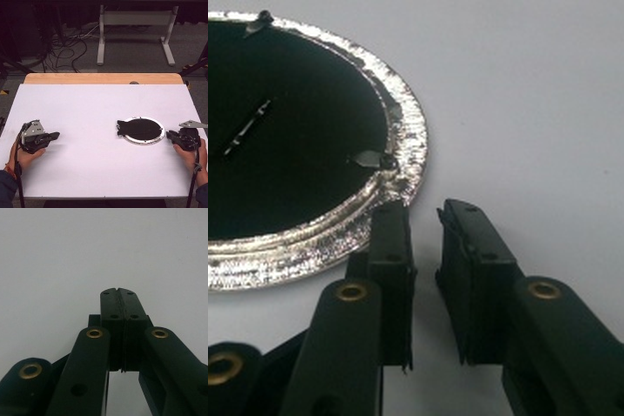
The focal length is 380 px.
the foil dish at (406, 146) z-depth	4.6 in
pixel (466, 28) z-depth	6.9 in
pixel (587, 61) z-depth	6.5 in
